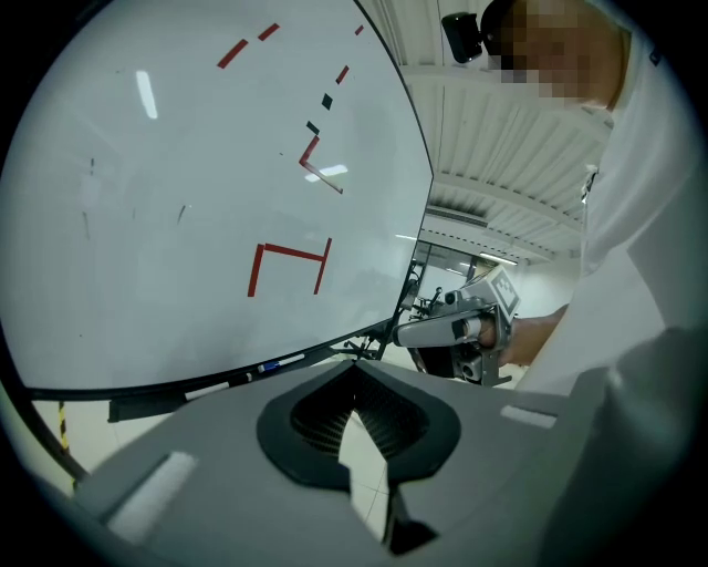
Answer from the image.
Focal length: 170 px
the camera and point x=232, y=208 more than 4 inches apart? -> yep
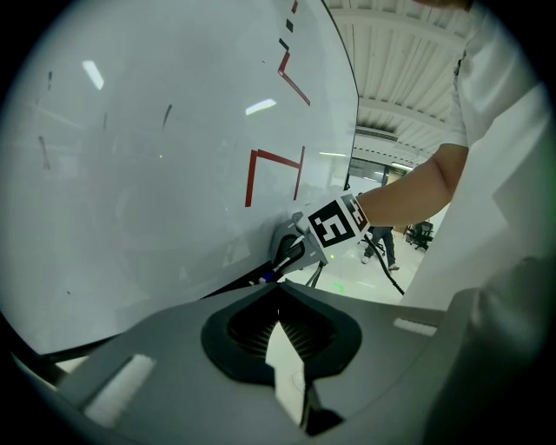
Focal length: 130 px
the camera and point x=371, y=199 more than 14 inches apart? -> nope
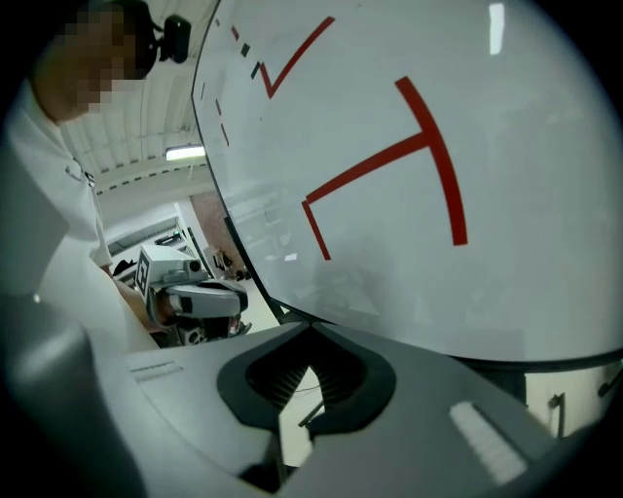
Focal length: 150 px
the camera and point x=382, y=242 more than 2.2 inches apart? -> yep
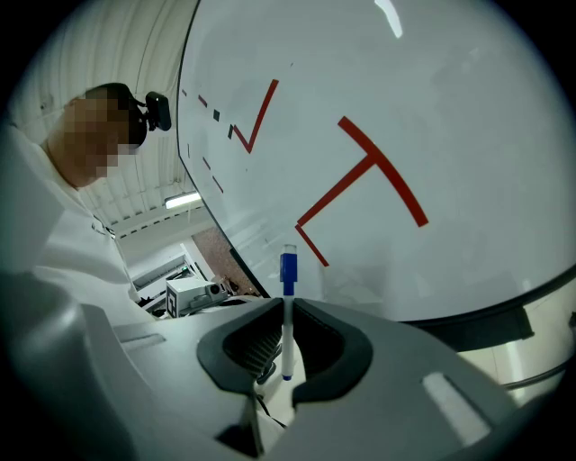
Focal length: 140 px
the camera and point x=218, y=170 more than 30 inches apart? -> nope
